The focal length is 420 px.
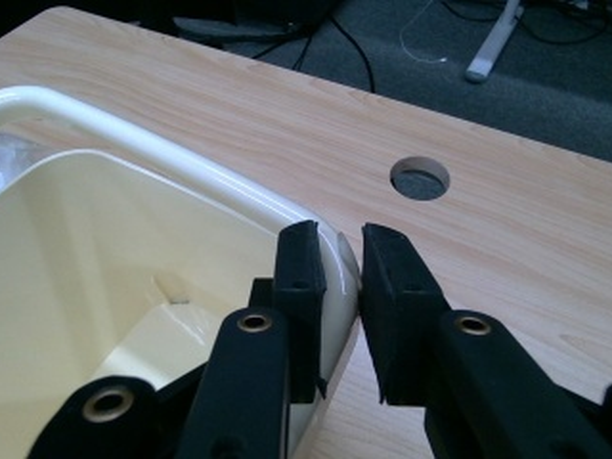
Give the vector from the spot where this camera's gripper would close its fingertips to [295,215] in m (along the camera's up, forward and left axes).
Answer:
(0.010, 0.001, 0.011)

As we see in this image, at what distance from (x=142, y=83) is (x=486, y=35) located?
151.0cm

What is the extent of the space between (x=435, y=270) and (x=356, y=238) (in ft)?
0.205

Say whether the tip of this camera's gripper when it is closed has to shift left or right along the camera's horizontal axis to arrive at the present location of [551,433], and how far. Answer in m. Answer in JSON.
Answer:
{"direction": "right", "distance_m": 0.020}

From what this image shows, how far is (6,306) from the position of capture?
19.1cm

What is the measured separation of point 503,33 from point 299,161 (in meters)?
1.489

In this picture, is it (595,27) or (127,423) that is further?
(595,27)

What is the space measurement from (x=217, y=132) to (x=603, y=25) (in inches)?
70.58

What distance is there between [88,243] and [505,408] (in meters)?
0.209

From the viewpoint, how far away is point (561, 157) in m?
0.357

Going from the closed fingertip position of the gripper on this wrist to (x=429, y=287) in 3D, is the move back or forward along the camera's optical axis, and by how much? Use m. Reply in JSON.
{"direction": "back", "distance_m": 0.038}

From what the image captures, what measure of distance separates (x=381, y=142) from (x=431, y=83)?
117.0 cm

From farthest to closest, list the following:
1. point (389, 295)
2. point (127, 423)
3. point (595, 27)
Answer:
1. point (595, 27)
2. point (389, 295)
3. point (127, 423)

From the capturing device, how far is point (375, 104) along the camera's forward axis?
40.9 cm

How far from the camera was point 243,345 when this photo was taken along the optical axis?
63 millimetres

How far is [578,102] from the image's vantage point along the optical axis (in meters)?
1.323

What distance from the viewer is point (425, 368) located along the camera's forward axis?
0.247 feet

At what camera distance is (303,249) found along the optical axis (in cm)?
8.6

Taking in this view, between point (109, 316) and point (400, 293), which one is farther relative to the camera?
point (109, 316)

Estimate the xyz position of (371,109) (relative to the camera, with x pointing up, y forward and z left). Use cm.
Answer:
(11.6, 40.4, -6.4)

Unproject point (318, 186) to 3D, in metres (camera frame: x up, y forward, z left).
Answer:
(0.037, 0.354, -0.011)

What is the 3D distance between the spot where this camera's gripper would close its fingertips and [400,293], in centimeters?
4.1

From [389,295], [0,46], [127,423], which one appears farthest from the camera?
[0,46]

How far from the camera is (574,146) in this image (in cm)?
122.0

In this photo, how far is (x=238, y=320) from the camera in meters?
0.069

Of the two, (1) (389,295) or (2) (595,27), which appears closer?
(1) (389,295)

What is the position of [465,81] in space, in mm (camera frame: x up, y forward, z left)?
(505, 1411, -543)
